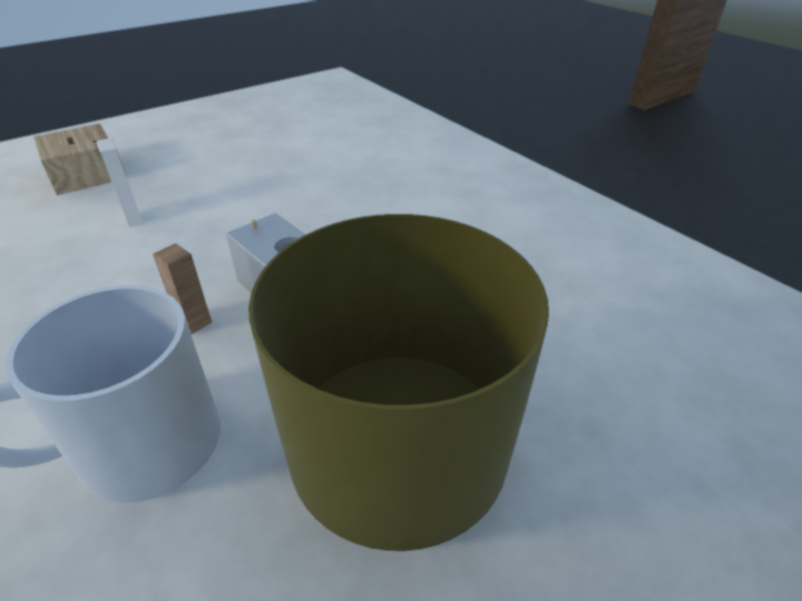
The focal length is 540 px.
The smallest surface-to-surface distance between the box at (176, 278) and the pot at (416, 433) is 10.9 cm.
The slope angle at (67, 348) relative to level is 90 deg.
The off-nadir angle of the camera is 49 deg.
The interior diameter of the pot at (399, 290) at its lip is 13.3 cm.
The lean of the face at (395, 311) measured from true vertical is 1 deg.
